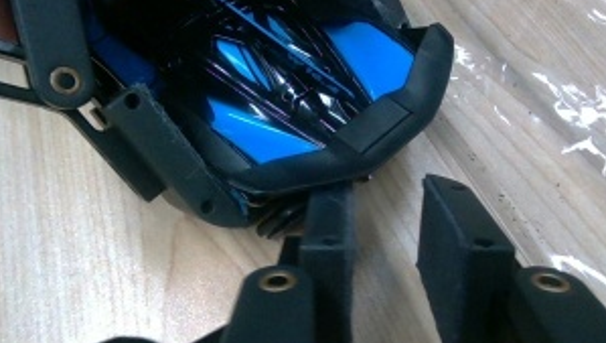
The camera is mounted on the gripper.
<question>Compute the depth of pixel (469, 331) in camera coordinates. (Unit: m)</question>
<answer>0.073 m, roughly.</answer>
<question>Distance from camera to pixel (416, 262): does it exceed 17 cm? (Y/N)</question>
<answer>N</answer>
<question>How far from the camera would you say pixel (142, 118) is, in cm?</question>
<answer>Roughly 9.3 cm from the viewpoint.</answer>
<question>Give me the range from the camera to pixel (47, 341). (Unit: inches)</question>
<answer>Maybe 4.3 in.</answer>
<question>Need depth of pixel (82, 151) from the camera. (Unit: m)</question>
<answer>Roughly 0.141 m.</answer>
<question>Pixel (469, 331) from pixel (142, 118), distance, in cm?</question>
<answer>That's roughly 7.5 cm.</answer>
